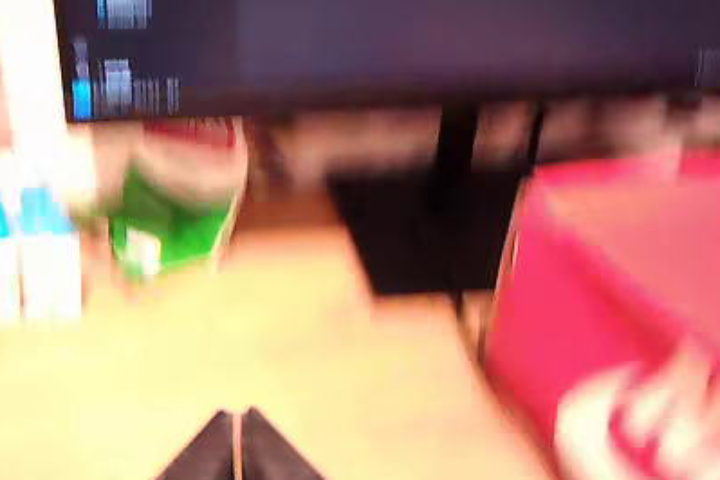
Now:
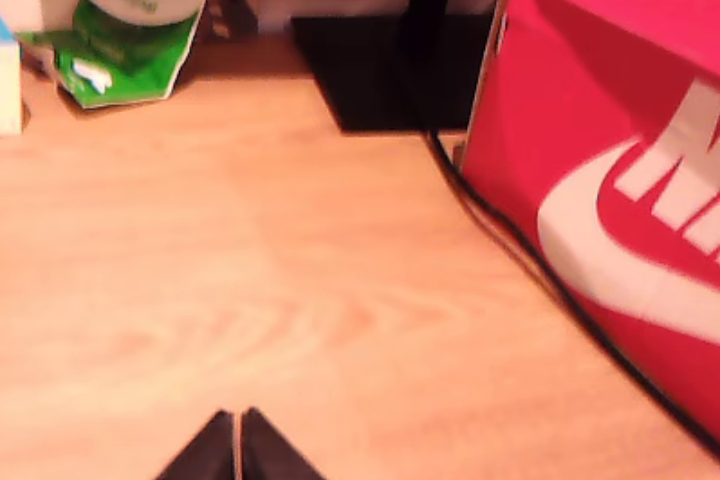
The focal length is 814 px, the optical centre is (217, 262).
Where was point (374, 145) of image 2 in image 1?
[405, 320]
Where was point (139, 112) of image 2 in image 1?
[187, 281]
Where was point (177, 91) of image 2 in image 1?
[221, 256]
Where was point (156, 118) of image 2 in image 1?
[202, 288]
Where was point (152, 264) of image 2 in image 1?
hidden
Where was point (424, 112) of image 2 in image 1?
[453, 272]
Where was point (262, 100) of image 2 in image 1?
[299, 265]
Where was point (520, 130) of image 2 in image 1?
[537, 334]
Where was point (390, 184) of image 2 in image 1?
[420, 364]
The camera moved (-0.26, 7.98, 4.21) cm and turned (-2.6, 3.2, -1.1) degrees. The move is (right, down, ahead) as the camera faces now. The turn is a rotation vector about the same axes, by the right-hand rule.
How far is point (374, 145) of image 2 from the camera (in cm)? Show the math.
Match in image 1: (405, 320)
Lens distortion: small
Corrected for the turn = (405, 320) rotated by (2.6, -3.2, 1.1) degrees = (357, 286)
Shift in y = 286 − 145 = 141 px
Pixels from centre = 286 − 262 = 24 px
Depth = (focal length × move down − pixels from centre × move ahead) / shift = (814 × 7.98 − 24 × 4.21) / 141 = (6495.72 − 101.04) / 141 = 6394.68 / 141 = 45.4 cm
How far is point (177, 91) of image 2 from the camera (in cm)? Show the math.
Match in image 1: (221, 256)
Lens distortion: small
Corrected for the turn = (221, 256) rotated by (2.6, -3.2, 1.1) degrees = (176, 219)
Shift in y = 219 − 91 = 128 px
Pixels from centre = 219 − 262 = -43 px
Depth = (focal length × move down − pixels from centre × move ahead) / shift = (814 × 7.98 − (-43) × 4.21) / 128 = (6495.72 − (-181.03)) / 128 = 6676.75 / 128 = 52.2 cm
